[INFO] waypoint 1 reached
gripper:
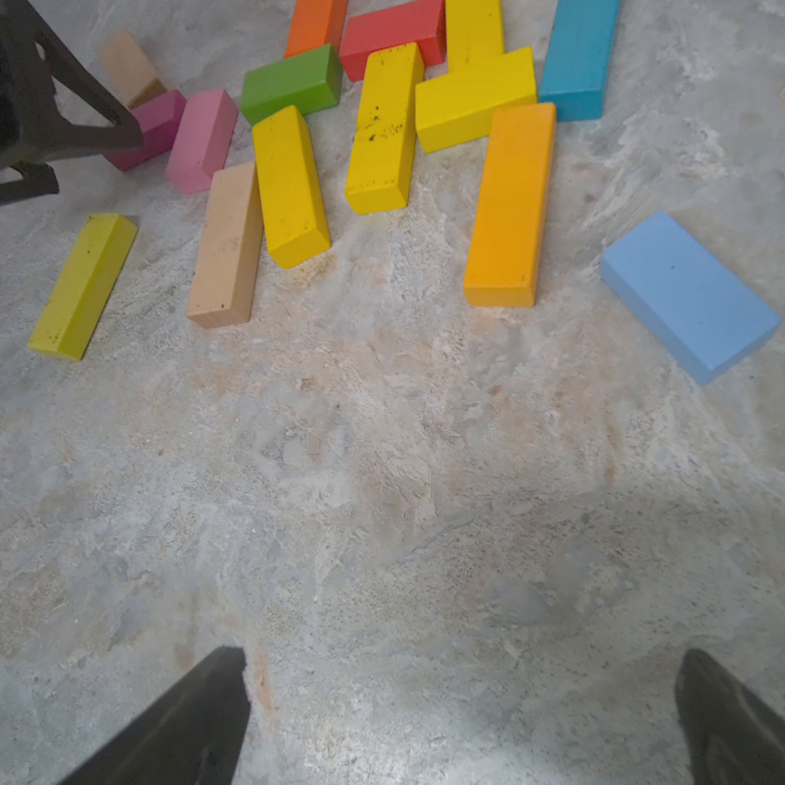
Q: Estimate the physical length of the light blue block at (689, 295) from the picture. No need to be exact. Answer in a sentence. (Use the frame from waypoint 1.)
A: The length of the light blue block at (689, 295) is about 6 cm.
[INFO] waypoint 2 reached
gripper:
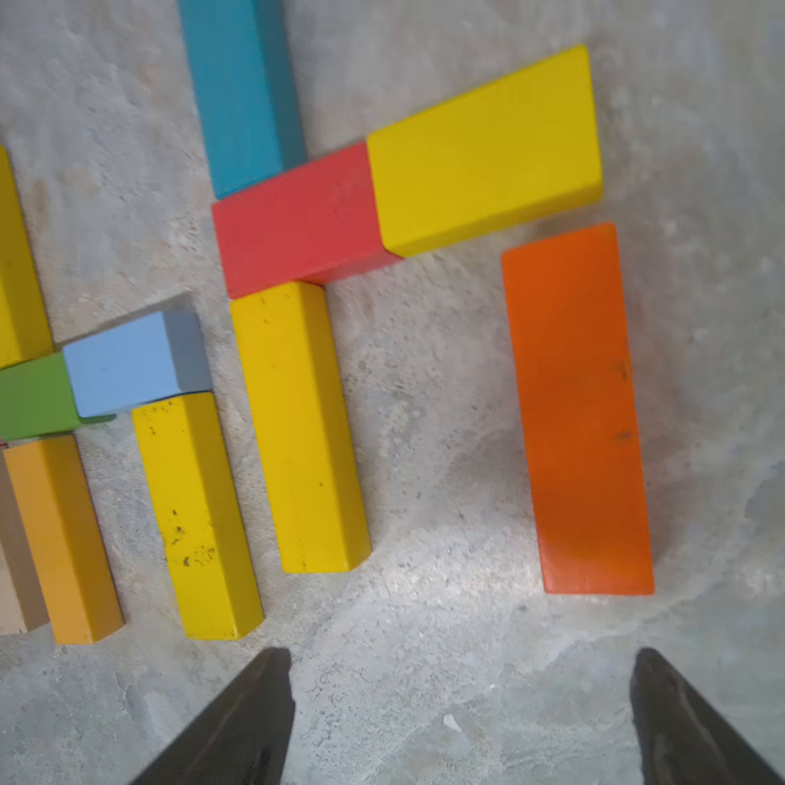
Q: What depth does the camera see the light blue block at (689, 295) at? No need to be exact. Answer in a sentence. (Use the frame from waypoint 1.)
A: In camera coordinates, the light blue block at (689, 295) has a depth of 16 cm.
